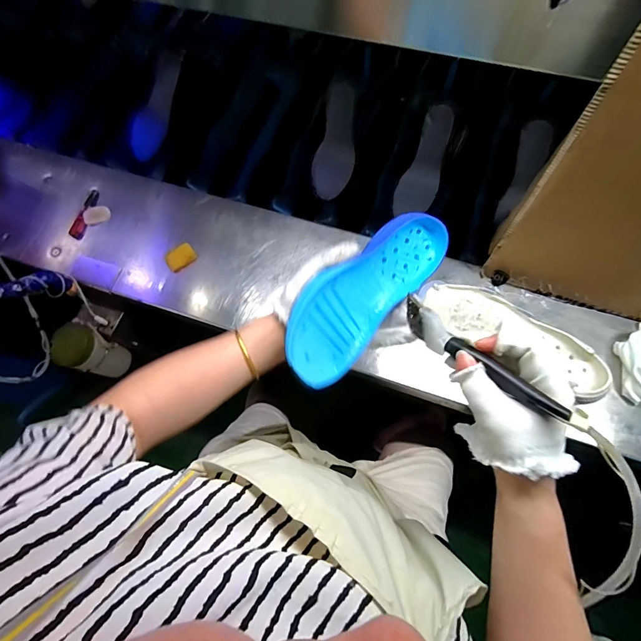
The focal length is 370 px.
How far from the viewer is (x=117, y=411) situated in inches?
13.19

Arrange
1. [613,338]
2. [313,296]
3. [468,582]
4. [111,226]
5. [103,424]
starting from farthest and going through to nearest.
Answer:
[111,226]
[613,338]
[313,296]
[103,424]
[468,582]

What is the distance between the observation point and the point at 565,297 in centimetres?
58.9

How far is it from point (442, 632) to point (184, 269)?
1.983 ft

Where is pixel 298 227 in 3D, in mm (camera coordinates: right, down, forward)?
(-40, -171, 680)

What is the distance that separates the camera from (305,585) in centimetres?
20.3

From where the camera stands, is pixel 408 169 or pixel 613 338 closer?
pixel 613 338

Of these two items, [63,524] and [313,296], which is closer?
[63,524]

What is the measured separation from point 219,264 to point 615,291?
63.8cm

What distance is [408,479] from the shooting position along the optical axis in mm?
638

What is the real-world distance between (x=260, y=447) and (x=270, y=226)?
18.50 inches

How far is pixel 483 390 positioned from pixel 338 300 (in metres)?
0.178

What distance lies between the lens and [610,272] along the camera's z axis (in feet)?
1.761

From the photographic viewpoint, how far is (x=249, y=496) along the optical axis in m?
0.246

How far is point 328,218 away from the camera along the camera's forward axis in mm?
725

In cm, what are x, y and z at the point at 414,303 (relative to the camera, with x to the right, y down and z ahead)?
(8.5, -1.5, 33.4)

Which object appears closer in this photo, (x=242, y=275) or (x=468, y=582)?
(x=468, y=582)

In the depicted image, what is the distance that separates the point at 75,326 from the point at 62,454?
52.2 cm

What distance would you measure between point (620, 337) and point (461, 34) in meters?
0.518

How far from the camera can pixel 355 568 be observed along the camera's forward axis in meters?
0.225

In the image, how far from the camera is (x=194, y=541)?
0.722 ft

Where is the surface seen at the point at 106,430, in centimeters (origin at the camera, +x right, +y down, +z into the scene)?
(-17.9, 9.2, 31.0)

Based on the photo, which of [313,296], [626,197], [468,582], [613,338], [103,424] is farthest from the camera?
[613,338]
